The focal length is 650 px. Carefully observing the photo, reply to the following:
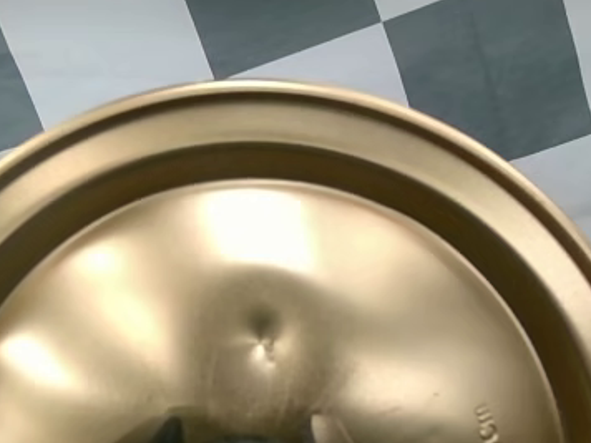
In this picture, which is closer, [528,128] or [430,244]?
[430,244]

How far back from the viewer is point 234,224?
154 millimetres

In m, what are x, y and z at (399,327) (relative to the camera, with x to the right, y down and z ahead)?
(0.024, 0.025, 0.151)

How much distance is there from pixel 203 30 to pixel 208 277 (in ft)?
1.56

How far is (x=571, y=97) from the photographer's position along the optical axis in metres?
0.60

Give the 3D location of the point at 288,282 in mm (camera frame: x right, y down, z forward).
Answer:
(-2, 15, 152)

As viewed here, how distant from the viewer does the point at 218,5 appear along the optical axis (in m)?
0.58

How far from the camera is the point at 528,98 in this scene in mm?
606

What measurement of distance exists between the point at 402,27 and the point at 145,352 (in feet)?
1.64

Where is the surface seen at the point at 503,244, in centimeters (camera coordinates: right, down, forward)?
(4.8, 0.5, 14.9)

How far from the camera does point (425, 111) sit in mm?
601

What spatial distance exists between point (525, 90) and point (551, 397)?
1.660ft

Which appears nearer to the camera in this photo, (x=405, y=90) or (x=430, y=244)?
(x=430, y=244)

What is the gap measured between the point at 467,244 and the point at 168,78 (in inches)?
19.27

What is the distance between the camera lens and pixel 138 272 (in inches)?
6.04

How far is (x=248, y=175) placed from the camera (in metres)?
0.16

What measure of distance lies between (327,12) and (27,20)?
26.4 centimetres

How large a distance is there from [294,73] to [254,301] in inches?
18.53

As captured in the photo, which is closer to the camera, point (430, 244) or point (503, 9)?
point (430, 244)

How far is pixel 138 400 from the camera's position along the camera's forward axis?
0.479 feet

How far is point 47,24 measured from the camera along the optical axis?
1.926 ft
